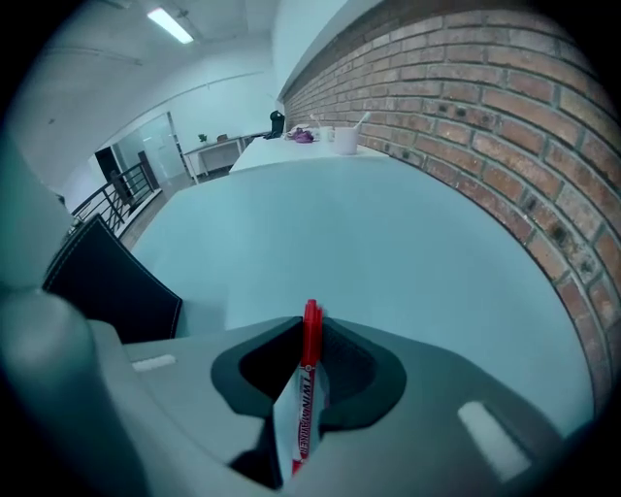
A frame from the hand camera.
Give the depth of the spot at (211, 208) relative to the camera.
about 25.4 cm

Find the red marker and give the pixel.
(308, 379)

